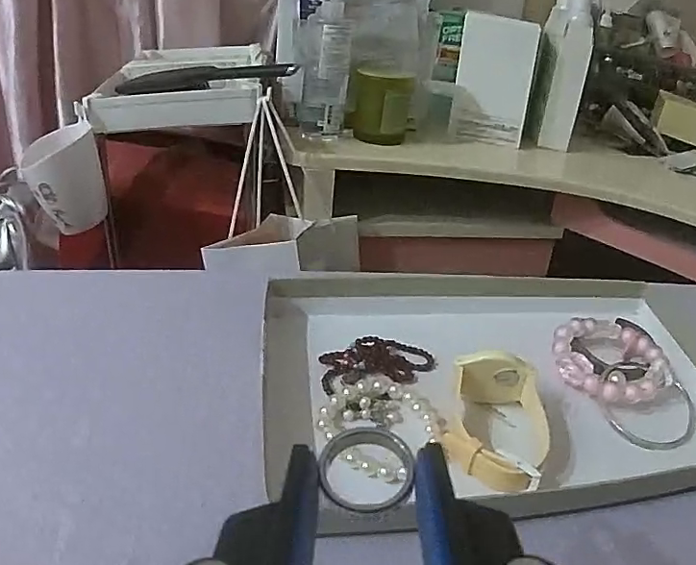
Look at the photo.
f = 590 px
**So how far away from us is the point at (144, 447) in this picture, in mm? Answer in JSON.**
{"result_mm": 294}

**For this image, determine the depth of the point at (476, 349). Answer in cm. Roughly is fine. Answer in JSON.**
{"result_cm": 38}

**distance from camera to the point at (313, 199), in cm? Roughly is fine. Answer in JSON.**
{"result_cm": 73}

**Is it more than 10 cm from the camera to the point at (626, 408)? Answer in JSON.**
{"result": true}

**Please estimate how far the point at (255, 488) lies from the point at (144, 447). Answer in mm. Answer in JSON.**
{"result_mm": 66}

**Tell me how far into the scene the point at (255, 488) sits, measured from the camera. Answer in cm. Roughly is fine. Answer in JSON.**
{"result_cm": 28}

